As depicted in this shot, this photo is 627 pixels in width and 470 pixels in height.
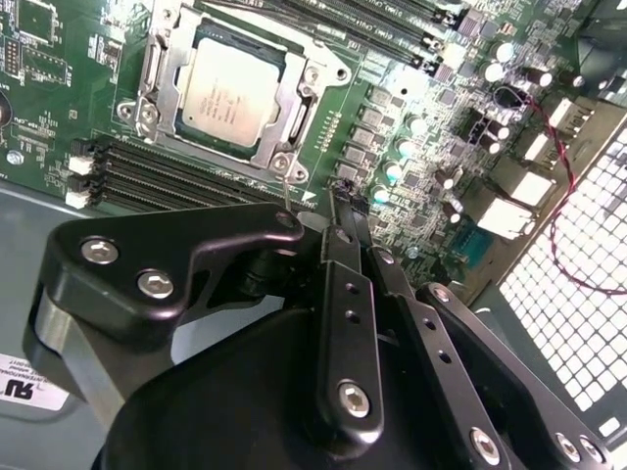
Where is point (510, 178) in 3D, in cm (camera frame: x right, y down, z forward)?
(10.0, -2.7, 19.3)

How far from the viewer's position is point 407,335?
0.297 feet

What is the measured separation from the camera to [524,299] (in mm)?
186

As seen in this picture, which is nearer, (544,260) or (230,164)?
(544,260)

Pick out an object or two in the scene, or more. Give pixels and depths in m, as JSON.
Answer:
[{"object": "silvery square metal cpu cover", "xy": [295, 109], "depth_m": 0.189}, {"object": "green motherboard", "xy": [411, 117], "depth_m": 0.194}]

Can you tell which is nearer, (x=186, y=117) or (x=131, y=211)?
(x=186, y=117)

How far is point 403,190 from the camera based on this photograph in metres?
0.218

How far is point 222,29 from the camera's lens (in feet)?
0.568

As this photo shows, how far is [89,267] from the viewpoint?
0.220 ft

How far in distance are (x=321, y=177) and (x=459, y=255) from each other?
0.319 ft

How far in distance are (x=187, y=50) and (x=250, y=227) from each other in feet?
0.387

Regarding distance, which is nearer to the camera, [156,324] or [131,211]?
[156,324]

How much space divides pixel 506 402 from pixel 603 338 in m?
0.080

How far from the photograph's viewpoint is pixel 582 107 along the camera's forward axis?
0.181 meters

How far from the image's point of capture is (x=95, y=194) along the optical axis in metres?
0.208

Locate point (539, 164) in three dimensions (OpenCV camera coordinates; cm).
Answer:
(11.4, -3.5, 19.3)

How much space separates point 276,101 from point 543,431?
163mm

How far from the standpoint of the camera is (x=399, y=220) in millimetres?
228
